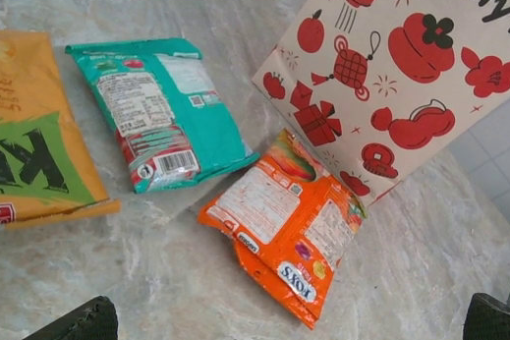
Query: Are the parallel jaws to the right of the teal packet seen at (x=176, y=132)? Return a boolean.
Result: true
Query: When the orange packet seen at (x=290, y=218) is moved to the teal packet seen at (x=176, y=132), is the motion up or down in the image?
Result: up
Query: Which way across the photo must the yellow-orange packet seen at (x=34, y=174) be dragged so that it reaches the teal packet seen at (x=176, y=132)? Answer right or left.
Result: right
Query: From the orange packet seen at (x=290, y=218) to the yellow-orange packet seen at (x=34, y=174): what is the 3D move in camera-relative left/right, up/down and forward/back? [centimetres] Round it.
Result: 17 cm to the left; 4 cm up; 9 cm back
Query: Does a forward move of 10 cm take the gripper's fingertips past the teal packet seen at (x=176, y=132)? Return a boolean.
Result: false
